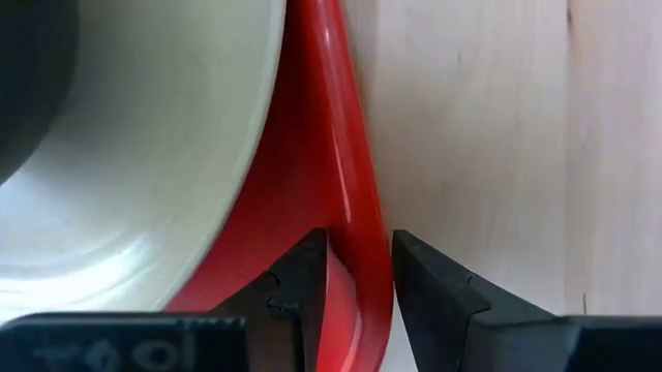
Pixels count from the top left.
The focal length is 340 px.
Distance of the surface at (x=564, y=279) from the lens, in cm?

about 10.4 cm

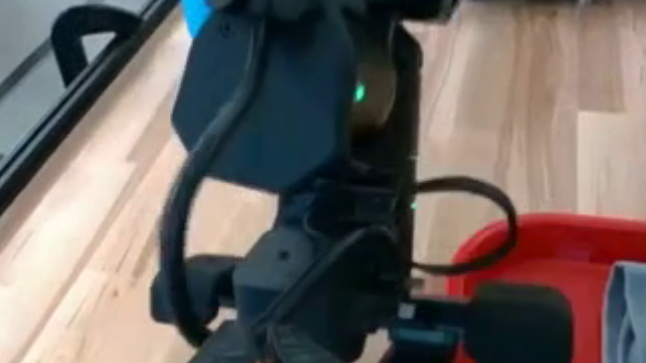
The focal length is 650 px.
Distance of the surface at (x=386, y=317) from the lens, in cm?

about 26.0 cm

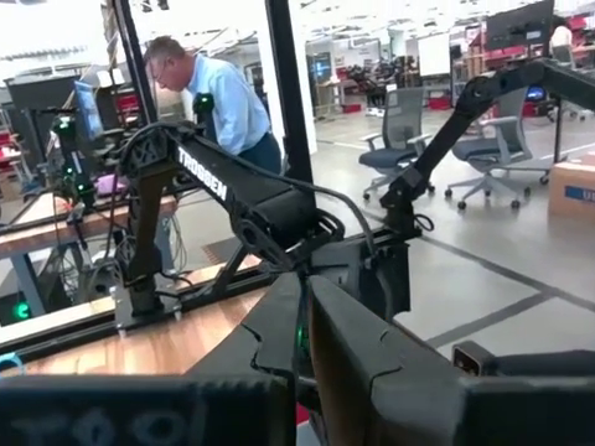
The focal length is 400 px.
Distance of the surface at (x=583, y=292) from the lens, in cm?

about 211.2 cm

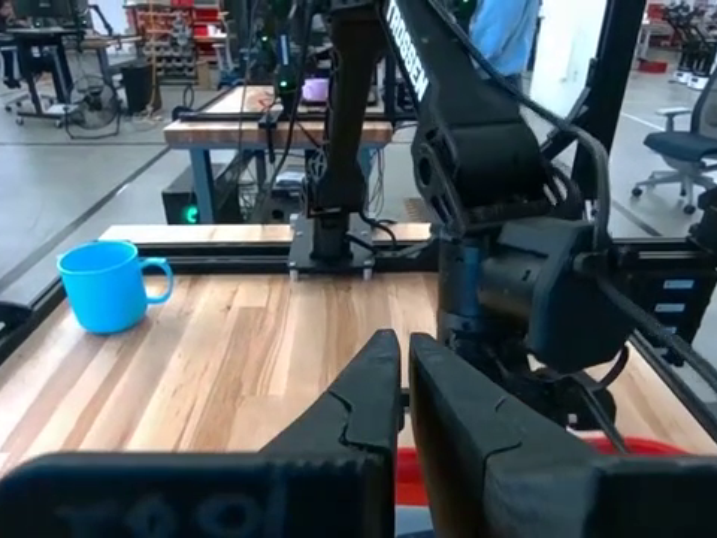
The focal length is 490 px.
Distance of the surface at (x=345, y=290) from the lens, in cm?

about 67.6 cm

